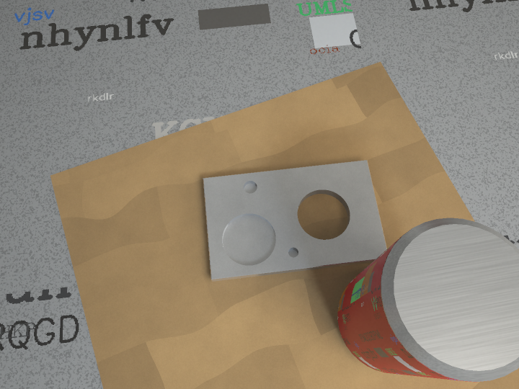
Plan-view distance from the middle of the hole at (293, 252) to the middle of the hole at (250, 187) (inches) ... 2
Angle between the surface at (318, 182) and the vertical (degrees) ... 90
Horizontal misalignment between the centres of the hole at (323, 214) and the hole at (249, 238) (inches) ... 2
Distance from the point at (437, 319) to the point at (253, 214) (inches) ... 6
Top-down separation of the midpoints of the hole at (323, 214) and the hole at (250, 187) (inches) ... 2
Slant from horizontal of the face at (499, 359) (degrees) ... 0
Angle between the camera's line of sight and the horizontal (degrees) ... 70
